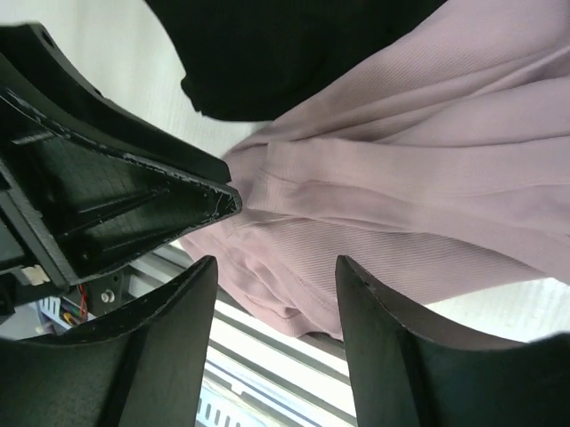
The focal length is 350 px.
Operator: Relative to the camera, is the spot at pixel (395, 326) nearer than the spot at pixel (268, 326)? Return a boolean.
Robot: True
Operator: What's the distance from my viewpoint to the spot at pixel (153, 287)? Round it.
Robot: 34 centimeters.
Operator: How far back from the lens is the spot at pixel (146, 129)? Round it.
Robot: 19 centimeters.
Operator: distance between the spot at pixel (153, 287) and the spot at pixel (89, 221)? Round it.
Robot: 21 centimeters.
